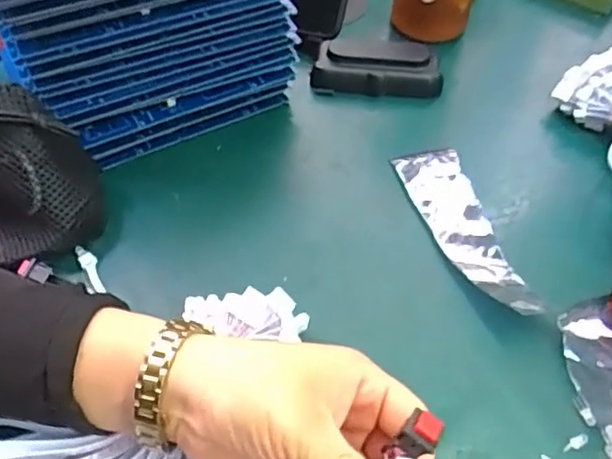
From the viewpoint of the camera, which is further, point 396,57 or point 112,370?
point 396,57

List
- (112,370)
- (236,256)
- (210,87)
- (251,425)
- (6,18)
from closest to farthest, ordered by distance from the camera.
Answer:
(251,425), (112,370), (6,18), (236,256), (210,87)

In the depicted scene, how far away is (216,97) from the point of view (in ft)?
1.553

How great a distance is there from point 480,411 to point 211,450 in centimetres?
15.6

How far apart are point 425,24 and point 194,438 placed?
1.400 feet

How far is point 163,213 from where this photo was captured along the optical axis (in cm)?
43.5

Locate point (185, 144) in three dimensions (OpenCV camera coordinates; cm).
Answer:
(-9.4, -6.6, 47.7)

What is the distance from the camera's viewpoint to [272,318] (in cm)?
33.6

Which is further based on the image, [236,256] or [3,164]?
[236,256]

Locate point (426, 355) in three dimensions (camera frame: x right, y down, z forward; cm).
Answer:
(7.1, 7.4, 36.3)

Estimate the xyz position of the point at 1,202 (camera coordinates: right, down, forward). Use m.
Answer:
(-0.193, -0.017, 0.390)

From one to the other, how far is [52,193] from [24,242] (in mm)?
38

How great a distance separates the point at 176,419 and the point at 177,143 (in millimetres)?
260

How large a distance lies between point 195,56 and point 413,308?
0.774 ft

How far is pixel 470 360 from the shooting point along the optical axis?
360 mm

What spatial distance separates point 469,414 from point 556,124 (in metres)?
0.273

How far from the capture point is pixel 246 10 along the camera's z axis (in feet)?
1.458

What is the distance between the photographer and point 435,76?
1.667 ft

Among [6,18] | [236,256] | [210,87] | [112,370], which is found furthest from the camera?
[210,87]

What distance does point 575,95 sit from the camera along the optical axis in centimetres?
47.6

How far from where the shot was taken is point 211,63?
45.6 centimetres

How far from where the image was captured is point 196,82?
0.458 m

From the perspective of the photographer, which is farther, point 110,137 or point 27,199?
point 110,137
